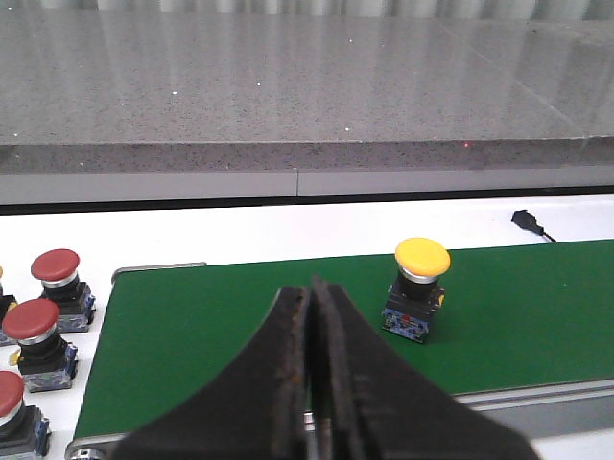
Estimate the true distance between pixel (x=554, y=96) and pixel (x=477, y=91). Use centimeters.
11.6

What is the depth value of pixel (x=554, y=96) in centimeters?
72.2

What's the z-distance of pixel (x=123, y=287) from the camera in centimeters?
39.1

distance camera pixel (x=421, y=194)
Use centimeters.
64.8

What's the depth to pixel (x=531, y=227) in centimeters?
59.6

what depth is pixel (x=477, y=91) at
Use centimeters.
72.6

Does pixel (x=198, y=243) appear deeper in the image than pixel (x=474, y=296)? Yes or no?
Yes.

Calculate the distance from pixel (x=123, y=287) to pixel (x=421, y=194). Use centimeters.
41.1

